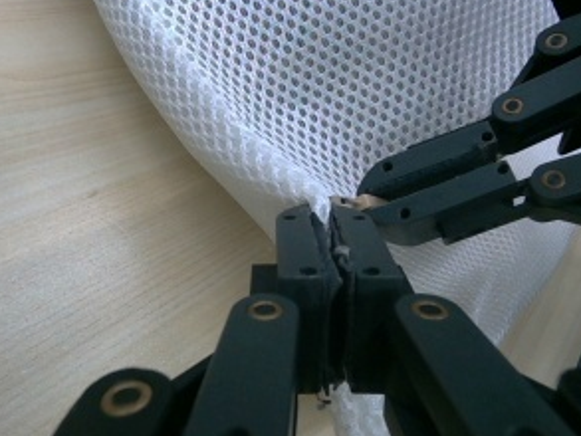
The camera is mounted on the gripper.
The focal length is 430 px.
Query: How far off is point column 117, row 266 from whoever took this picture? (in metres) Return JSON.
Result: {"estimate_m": 0.137}
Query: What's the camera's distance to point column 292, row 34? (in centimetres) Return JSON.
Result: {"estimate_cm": 16.6}
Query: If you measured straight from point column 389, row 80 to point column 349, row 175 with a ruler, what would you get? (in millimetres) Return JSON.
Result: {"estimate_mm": 44}
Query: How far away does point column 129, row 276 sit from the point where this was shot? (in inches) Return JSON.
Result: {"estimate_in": 5.4}
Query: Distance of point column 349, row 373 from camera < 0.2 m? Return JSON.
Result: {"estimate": true}
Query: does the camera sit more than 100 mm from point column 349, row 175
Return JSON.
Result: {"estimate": true}
